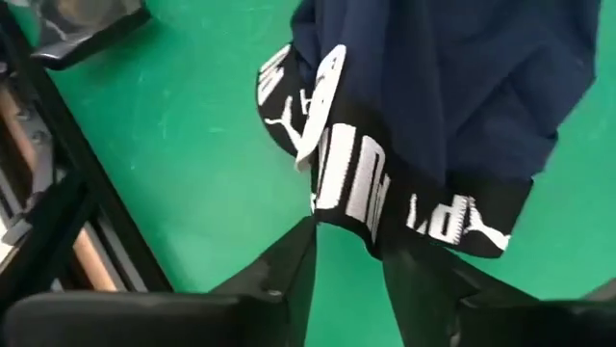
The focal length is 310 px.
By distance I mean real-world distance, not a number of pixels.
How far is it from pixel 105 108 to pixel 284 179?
15.0cm

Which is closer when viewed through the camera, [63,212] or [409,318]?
[409,318]

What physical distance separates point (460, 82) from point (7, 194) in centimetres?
31.3

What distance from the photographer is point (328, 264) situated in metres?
0.191

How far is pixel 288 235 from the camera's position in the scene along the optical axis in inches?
3.43

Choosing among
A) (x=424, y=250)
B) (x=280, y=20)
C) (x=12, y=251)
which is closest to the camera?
(x=424, y=250)

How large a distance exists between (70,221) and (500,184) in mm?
237

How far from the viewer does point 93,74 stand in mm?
235

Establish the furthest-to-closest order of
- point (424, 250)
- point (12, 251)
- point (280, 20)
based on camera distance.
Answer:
1. point (280, 20)
2. point (12, 251)
3. point (424, 250)

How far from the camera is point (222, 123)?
0.690 ft

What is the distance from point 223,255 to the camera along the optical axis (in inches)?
8.08

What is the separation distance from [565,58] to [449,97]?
63 mm

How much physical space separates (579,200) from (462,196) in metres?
0.074

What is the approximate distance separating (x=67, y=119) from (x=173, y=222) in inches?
4.52

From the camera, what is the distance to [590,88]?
15.9cm

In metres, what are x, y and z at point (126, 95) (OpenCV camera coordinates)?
(-0.136, -0.060, 0.228)

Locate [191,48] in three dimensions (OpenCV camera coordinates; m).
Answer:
(-0.084, -0.090, 0.218)

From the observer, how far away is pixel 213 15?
8.50 inches

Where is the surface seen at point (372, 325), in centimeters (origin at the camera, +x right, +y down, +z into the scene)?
(3.7, 8.8, 18.4)

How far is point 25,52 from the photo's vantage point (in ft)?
0.764

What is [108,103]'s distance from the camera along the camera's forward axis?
231mm

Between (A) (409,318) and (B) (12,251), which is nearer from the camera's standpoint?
(A) (409,318)

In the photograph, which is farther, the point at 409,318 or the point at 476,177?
the point at 476,177
